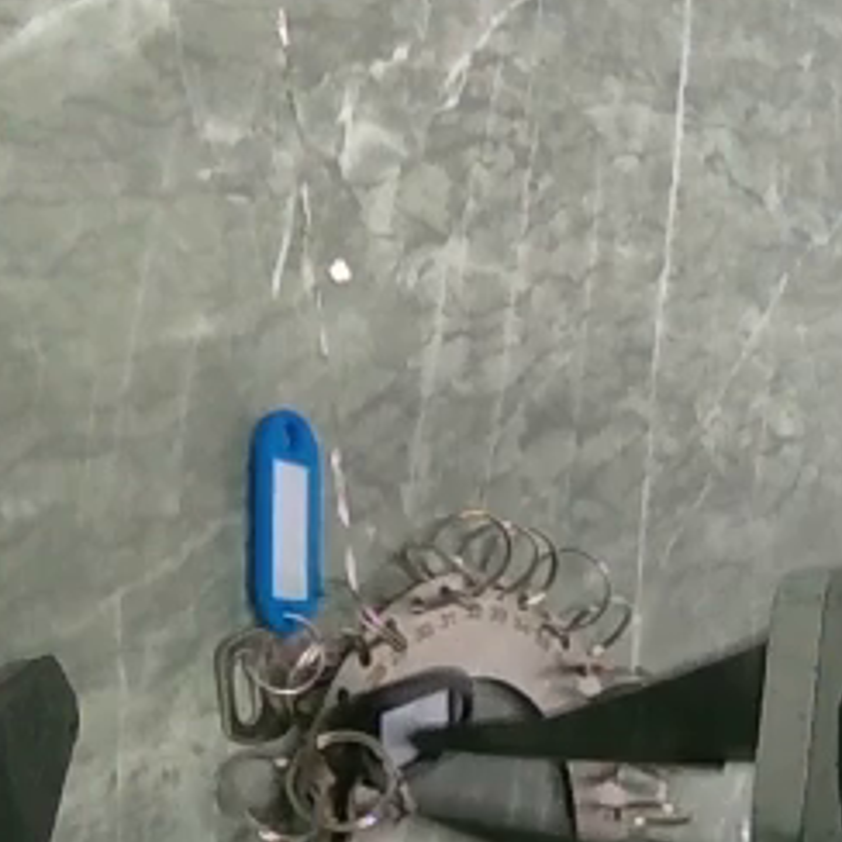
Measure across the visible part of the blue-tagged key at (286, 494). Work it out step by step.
Physical size: about 4.9 cm
Opposite edges: (286, 412), (286, 633)
Size in pixels = 633 - 412 = 221 px
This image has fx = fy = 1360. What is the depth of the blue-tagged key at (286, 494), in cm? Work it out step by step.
Depth = focal length * physical size / size in pixels = 1360 * 4.9 / 221 = 30.2 cm
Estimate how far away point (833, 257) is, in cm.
55.1
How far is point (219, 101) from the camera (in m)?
0.293
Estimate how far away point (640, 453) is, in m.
0.421
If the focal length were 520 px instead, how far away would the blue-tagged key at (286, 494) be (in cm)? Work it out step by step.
Depth = focal length * physical size / size in pixels = 520 * 4.9 / 221 = 11.5 cm
